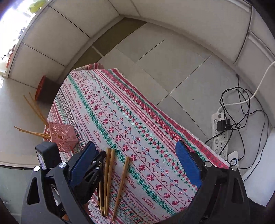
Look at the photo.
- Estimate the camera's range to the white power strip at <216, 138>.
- Looks like 33.2 centimetres.
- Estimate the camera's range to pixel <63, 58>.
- Looks like 80.7 centimetres.
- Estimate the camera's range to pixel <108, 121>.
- Looks like 26.6 centimetres.
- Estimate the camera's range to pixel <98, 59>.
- Looks like 78.2 centimetres.
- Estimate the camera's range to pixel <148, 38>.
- Looks like 61.1 centimetres.
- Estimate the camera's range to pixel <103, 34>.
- Looks like 88.4 centimetres.
